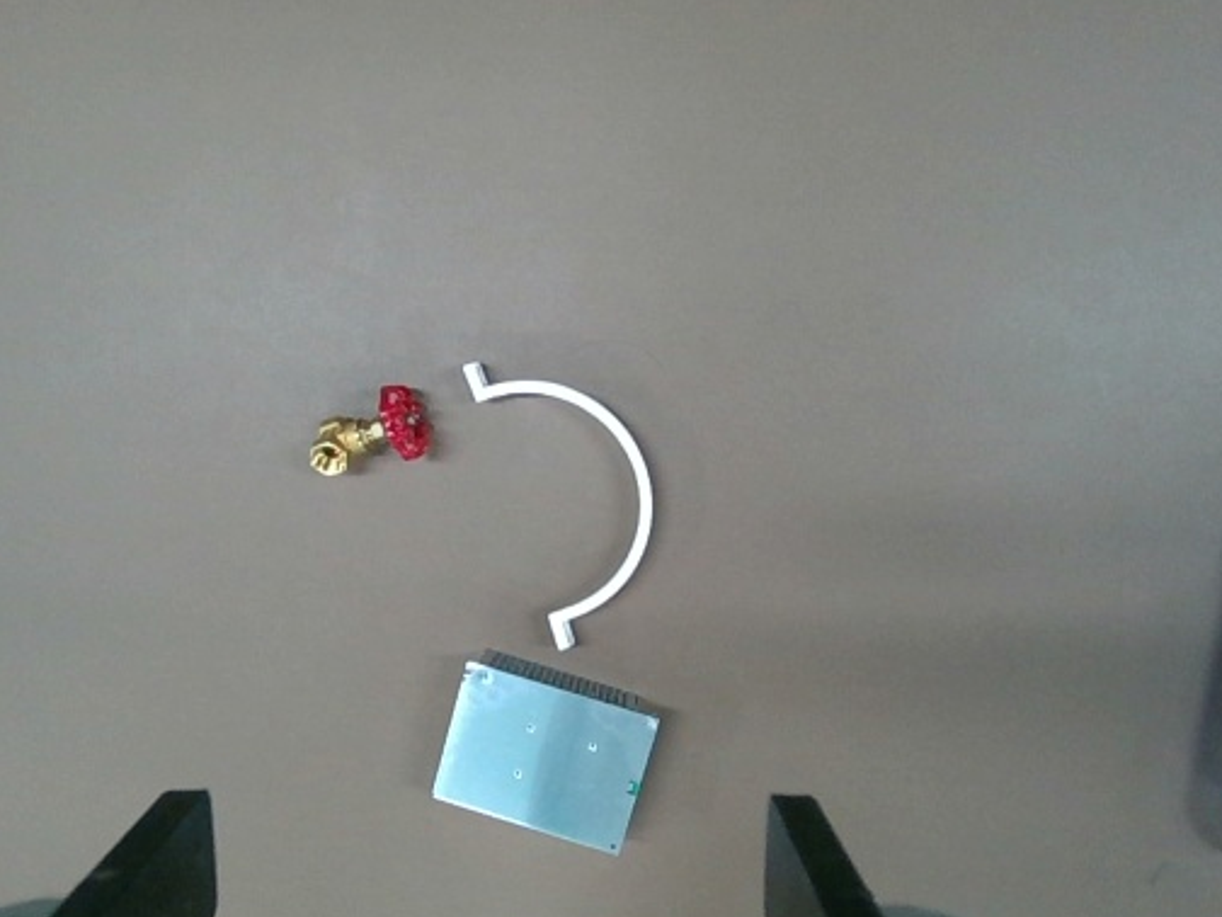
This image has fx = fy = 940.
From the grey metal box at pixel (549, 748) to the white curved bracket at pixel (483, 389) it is 23.9 cm.
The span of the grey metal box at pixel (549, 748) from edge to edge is 12.9 cm.
